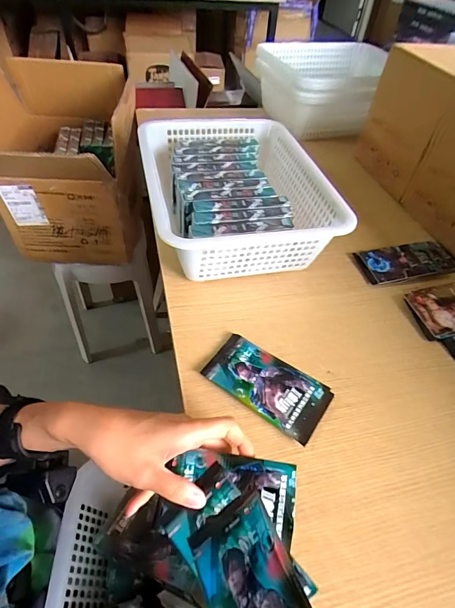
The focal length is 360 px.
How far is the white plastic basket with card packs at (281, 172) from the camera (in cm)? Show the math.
Endpoints: (152, 216), (356, 216)
Real size: about 33.7 cm
Apparent size = 356 - 152 = 204 px
Depth = focal length * real size / apparent size = 360 * 33.7 / 204 = 59.5 cm
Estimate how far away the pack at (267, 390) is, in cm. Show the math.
Endpoints: (215, 353), (320, 421)
Real size: about 14.5 cm
Apparent size = sqrt((320 - 215)^2 + (421 - 353)^2) = 125 px
Depth = focal length * real size / apparent size = 360 * 14.5 / 125 = 41.8 cm
